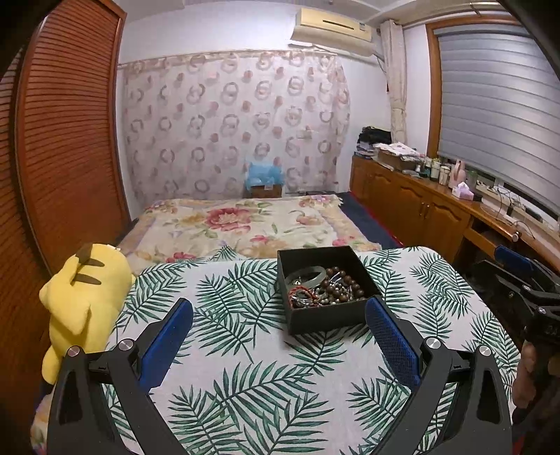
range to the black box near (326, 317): 0.26 m
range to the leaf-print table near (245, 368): 0.22 m
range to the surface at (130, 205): 1.86 m
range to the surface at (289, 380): 0.21 m
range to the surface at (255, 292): 0.34 m
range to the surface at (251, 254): 0.89 m
